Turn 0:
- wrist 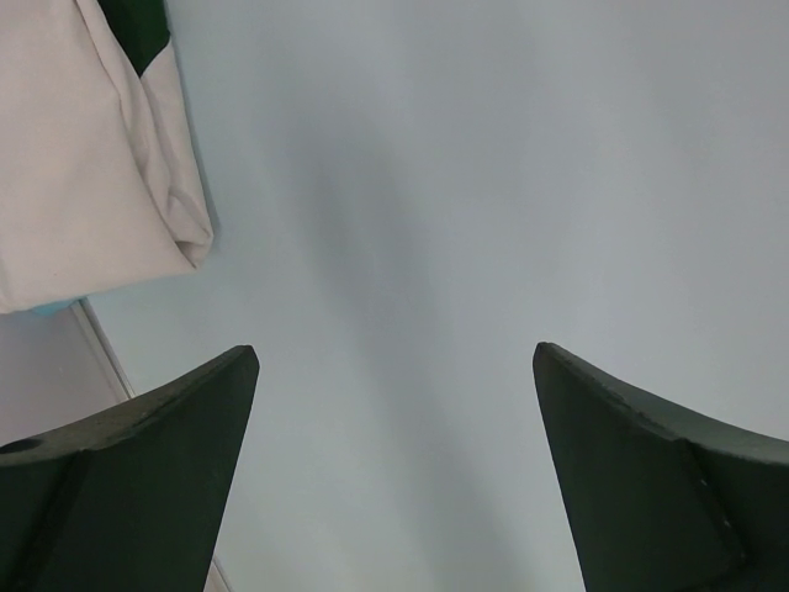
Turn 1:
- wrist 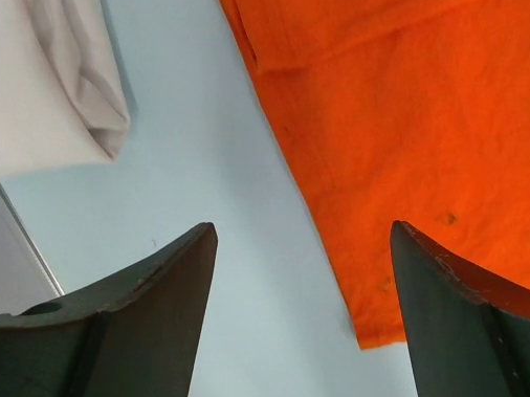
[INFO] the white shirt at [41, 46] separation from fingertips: 6 inches
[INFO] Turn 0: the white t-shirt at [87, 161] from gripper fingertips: 9 inches
